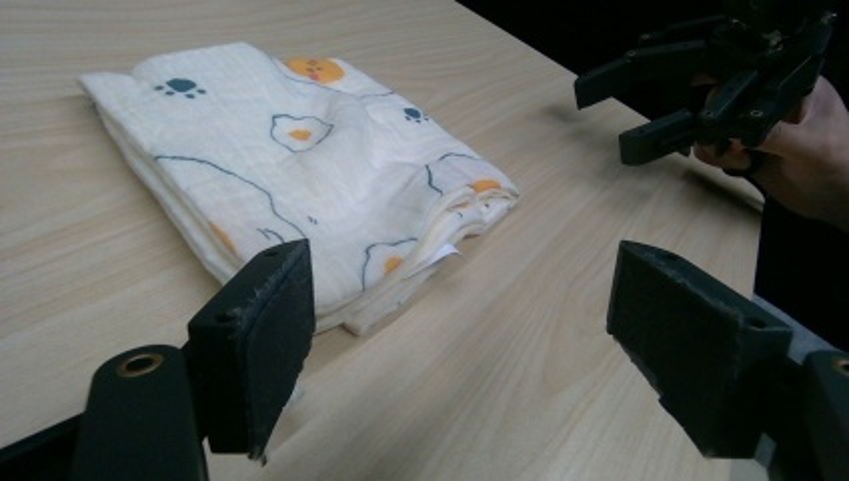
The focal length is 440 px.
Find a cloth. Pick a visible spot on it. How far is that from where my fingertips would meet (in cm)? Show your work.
Where the fingertips would meet: at (461, 269), depth: about 11.4 cm
Cloth: at (301, 171), depth: about 17.1 cm
Forward = object depth - fingertip depth = 17.1 - 11.4 = 5.7 cm
Right of the fingertips: about -5.8 cm
Down from the fingertips: about -3.5 cm
Total distance = sqrt(forward^2 + right^2 + down^2) = sqrt(5.7^2 + (-5.8)^2 + (-3.5)^2) = 8.9 cm
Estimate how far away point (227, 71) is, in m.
0.192
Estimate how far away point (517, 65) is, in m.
0.402
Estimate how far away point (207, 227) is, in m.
0.141
